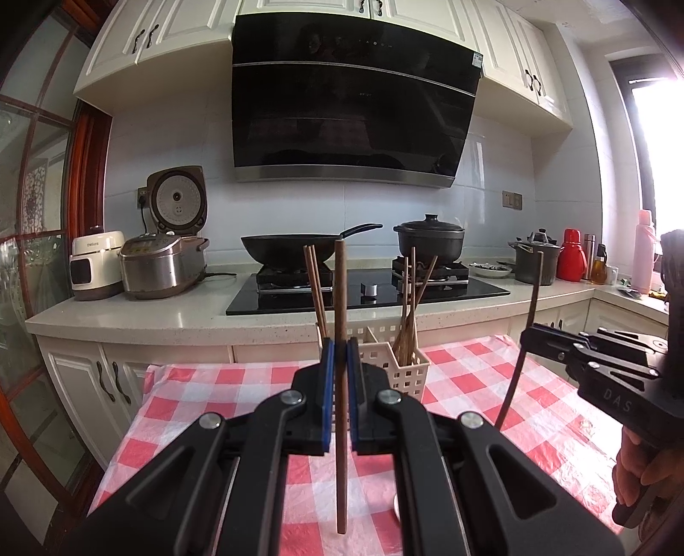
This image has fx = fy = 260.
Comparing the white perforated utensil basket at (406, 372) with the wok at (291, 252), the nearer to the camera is the white perforated utensil basket.
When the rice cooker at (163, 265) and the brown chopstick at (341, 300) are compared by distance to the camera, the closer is the brown chopstick.
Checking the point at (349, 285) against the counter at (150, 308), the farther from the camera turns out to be the point at (349, 285).
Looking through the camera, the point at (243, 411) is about 371 millimeters away.
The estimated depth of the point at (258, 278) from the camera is 696 millimeters.
